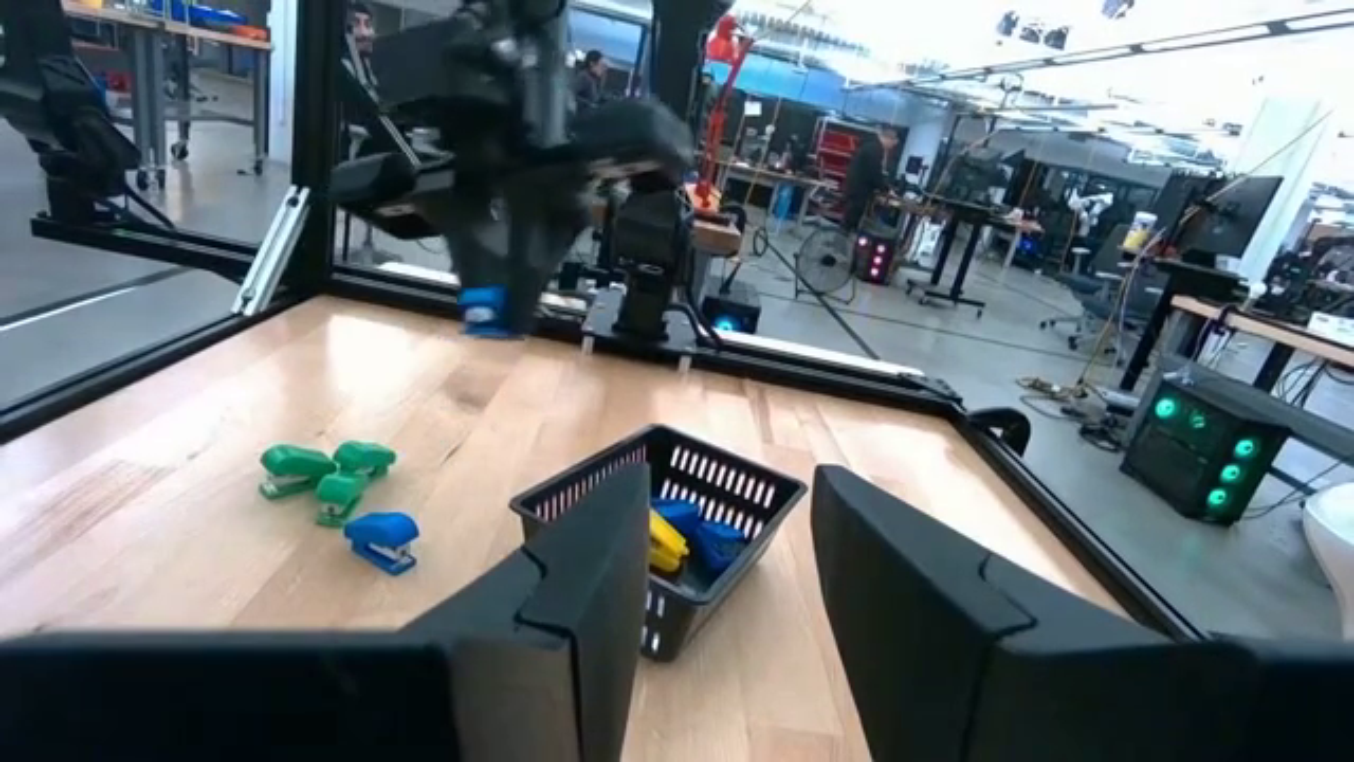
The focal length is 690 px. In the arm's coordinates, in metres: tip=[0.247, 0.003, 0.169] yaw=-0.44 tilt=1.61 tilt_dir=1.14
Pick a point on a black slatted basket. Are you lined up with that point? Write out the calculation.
Black slatted basket: pixel (745, 496)
Where the gripper would land if lowered straight down: below the image
Error right in the image ~ 0.065 m
Error up in the image ~ 0.295 m
Image right, in the arm's axes = (cos(yaw), sin(yaw)) = (cos(-0.44), sin(-0.44)) = (0.905, -0.426)
Image up, in the arm's axes = (-sin(yaw), cos(yaw)) = (0.426, 0.905)
Move = error right * image right + error up * image up = 0.065 * (0.905, -0.426) + 0.295 * (0.426, 0.905) = (0.184, 0.239) m
Goal = tip + move = (0.247, 0.003) + (0.184, 0.239) = (0.431, 0.242) m
Distance to move = sqrt(0.184**2 + 0.239**2) = 0.302 m
Lined up (within 0.02 m)? 0.302 >= 0.02, so no
